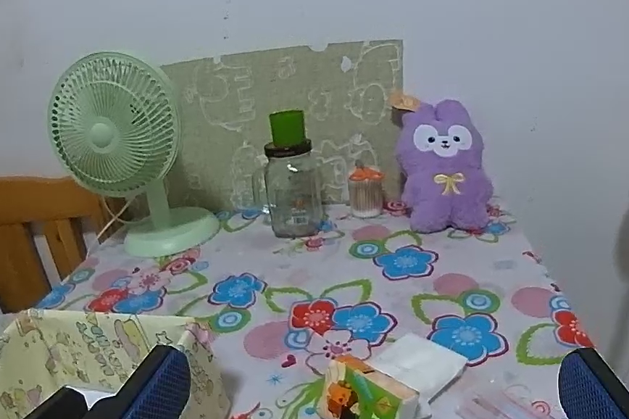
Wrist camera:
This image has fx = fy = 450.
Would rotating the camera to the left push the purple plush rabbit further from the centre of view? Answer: yes
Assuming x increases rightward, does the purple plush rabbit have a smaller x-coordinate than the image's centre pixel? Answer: no
